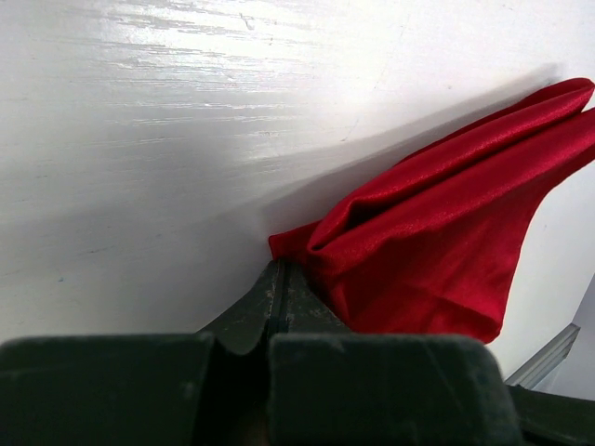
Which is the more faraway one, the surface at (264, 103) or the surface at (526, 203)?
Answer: the surface at (526, 203)
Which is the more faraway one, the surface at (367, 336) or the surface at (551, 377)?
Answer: the surface at (551, 377)
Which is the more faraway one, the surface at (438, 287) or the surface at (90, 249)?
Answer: the surface at (438, 287)
